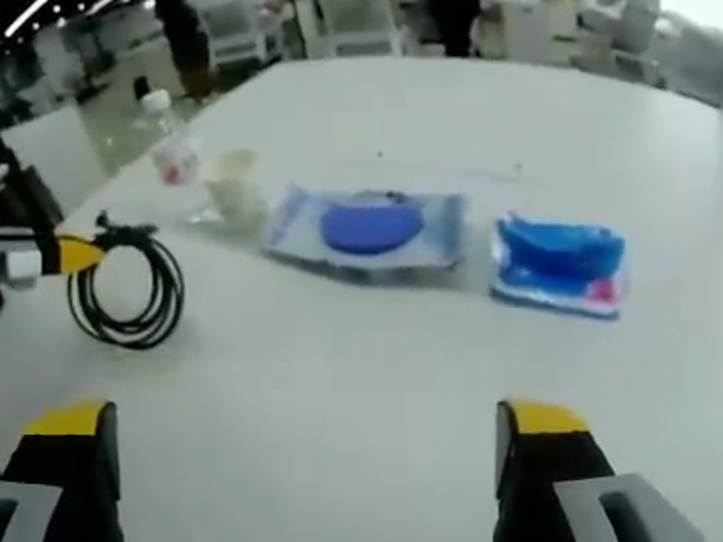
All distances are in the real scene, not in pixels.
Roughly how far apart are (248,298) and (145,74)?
5242mm

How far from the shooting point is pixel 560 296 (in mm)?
302

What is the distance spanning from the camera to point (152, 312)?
0.329 metres

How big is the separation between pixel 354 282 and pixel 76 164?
2007mm

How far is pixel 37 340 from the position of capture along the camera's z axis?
1.044 ft

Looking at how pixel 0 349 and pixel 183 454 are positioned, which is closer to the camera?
pixel 183 454

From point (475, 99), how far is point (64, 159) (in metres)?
1.978

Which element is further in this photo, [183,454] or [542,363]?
[542,363]

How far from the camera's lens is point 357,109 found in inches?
25.74

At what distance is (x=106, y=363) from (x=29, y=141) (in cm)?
189.3

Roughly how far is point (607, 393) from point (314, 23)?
12.677ft

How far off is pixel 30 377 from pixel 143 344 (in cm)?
16.6

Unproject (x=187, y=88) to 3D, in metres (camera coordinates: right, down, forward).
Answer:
(-1.586, -1.709, 2.909)

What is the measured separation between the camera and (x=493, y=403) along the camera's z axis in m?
0.250

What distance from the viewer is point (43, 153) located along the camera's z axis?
133.0cm

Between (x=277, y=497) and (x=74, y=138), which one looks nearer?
(x=277, y=497)

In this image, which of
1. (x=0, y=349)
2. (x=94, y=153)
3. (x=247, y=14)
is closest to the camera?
(x=0, y=349)

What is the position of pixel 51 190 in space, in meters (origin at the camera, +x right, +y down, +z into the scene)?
(-1.580, -0.396, 1.401)

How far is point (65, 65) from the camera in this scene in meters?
3.450

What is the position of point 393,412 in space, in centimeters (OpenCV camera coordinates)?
(2.5, 10.1, 25.5)

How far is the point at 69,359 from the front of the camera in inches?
11.78

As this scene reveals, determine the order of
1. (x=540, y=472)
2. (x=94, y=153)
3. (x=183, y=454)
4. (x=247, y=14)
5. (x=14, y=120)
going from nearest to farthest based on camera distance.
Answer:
(x=540, y=472) → (x=183, y=454) → (x=94, y=153) → (x=247, y=14) → (x=14, y=120)

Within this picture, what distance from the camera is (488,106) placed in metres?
0.617
